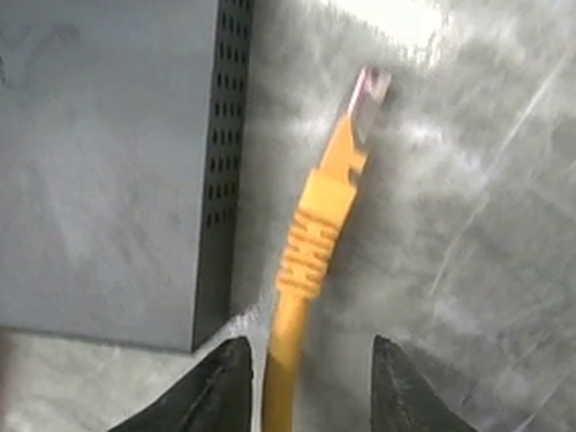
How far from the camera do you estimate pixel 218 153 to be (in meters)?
0.145

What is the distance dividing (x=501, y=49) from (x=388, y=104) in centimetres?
2.4

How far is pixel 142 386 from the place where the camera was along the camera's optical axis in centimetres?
17.1

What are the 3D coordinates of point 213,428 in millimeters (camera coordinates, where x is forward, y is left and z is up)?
(104, 10, -28)

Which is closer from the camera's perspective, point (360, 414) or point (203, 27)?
point (203, 27)

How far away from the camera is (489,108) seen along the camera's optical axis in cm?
15.2

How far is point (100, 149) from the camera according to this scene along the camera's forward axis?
0.464 ft

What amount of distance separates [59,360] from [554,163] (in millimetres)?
111

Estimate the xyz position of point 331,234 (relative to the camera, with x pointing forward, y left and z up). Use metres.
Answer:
(0.142, -0.008, -0.003)

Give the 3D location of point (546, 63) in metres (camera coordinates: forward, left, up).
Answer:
(0.149, -0.049, 0.029)

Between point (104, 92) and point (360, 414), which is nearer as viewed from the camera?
point (104, 92)

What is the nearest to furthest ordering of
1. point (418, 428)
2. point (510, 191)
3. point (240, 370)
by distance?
point (418, 428)
point (240, 370)
point (510, 191)

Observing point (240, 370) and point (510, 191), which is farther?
point (510, 191)

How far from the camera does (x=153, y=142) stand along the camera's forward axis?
0.139 metres

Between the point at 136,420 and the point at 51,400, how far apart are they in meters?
0.081

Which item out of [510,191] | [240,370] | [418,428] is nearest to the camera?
[418,428]

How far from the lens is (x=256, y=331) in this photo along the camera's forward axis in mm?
165

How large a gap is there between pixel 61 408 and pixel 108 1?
89 mm

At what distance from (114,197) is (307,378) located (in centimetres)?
5.5

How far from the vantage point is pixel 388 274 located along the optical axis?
0.159 metres

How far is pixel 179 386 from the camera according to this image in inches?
4.64

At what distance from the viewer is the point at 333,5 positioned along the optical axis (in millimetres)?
156

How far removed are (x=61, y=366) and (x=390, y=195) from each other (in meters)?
0.080
